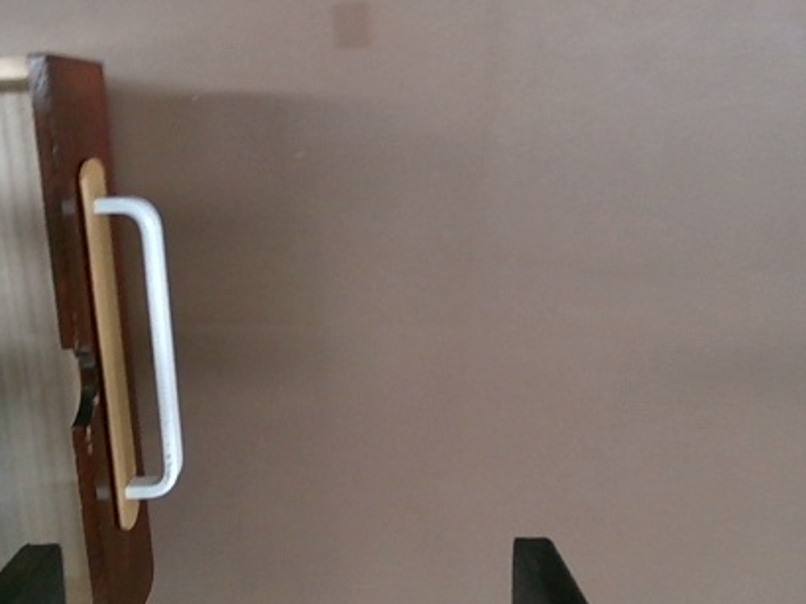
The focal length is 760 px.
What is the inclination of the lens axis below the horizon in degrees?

74

